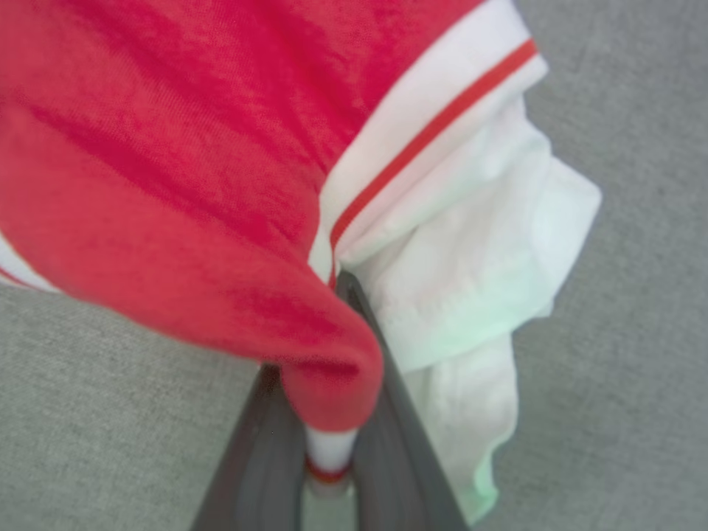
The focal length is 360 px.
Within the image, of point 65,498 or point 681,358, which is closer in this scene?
point 65,498

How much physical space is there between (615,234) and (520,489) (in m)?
0.09

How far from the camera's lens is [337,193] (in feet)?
0.31

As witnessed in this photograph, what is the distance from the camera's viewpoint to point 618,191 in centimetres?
12.0

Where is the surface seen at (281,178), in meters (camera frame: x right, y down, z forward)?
(-0.019, -0.022, 0.090)

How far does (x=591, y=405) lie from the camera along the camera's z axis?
0.12m

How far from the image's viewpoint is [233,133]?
87mm

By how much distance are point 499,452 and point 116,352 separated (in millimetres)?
121

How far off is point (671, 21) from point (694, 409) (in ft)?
0.45

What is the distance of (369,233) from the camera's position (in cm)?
9.4

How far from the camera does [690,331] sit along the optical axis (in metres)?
0.13

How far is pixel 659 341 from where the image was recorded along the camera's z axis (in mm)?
128

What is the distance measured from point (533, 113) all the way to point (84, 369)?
0.496 ft

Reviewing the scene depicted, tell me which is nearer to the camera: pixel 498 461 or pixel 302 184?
pixel 302 184

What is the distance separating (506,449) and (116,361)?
12.2cm

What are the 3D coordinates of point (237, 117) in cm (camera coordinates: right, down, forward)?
(-2.9, -3.7, 8.8)

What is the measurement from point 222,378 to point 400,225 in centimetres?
6.6

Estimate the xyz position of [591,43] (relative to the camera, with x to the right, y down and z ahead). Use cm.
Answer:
(7.5, -7.0, 11.5)

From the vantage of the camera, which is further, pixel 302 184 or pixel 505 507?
pixel 505 507

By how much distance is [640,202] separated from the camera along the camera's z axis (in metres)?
0.12

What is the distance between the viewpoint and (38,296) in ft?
0.29
